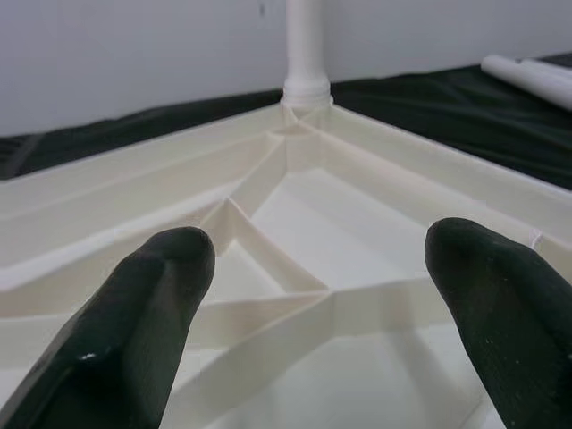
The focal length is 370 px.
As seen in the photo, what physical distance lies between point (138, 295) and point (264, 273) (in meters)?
0.145

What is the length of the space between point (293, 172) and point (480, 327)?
250 millimetres

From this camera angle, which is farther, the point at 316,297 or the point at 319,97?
the point at 319,97

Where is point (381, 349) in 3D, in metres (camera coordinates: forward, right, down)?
(0.172, 0.044, 0.065)

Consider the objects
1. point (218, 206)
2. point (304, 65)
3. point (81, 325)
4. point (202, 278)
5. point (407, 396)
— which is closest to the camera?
point (81, 325)

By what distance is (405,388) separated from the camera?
15.7 centimetres

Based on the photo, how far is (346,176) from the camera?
0.297m

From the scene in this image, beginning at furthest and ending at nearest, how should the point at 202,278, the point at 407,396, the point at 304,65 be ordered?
the point at 304,65 > the point at 407,396 > the point at 202,278

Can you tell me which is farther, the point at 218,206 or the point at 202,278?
the point at 218,206

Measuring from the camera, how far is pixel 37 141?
451mm

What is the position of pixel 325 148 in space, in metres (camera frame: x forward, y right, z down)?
(0.313, 0.032, -0.056)

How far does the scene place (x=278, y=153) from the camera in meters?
0.304

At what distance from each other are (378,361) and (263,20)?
1.503 feet

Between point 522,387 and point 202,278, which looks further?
point 202,278

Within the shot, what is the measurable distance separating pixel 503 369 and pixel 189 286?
0.068 m

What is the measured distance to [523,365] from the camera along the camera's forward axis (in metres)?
0.065

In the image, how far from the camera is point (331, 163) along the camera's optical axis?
0.310 metres

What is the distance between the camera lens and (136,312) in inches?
2.40

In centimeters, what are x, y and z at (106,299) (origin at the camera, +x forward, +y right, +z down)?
(6.3, -3.1, 1.5)

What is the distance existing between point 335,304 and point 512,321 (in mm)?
112

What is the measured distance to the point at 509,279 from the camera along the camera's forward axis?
69 mm

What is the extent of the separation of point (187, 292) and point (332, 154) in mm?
241

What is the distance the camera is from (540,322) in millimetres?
60
